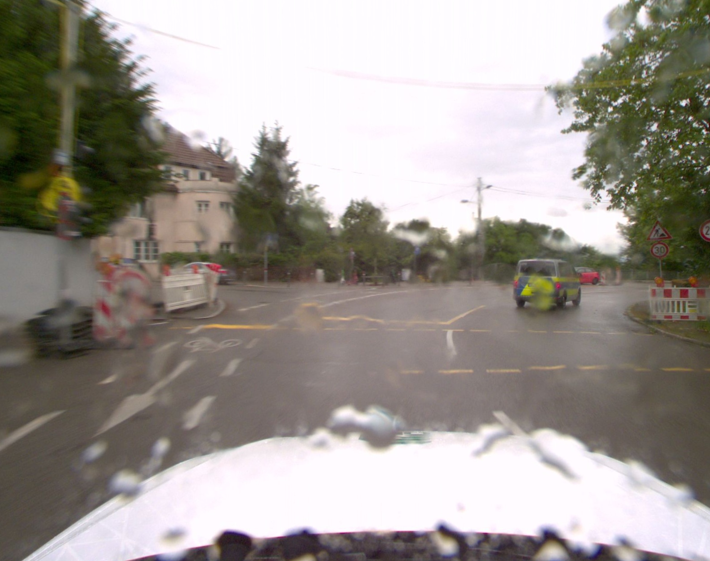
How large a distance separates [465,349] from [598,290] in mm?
25540

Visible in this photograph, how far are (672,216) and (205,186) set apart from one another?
30.5 metres

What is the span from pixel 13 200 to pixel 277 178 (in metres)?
24.8

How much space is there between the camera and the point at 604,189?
13.9 metres

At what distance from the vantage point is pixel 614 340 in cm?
943

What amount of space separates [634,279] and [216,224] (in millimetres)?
43447

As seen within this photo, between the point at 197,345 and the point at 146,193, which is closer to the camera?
the point at 197,345

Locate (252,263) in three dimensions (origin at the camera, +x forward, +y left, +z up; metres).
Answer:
(32.71, 7.41, 1.29)

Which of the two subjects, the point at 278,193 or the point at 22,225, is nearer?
the point at 22,225

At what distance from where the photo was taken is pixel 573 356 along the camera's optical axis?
295 inches

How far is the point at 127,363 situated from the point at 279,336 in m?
3.16

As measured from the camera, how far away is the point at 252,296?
18768 mm

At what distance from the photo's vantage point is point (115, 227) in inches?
505

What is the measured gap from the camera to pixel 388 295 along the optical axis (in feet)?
69.9

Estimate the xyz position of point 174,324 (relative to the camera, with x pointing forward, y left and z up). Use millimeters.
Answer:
(11228, 4417, -1071)

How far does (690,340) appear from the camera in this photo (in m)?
9.25

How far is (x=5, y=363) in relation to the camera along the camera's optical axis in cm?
692

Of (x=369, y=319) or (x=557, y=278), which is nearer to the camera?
(x=369, y=319)

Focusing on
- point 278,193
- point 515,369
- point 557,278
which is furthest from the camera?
point 278,193

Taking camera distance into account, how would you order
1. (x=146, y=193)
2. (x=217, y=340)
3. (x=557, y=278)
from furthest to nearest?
1. (x=557, y=278)
2. (x=146, y=193)
3. (x=217, y=340)

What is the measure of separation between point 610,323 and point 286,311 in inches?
389

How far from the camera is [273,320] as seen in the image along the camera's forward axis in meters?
11.8

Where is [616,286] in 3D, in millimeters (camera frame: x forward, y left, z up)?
(34251, -21577, -498)
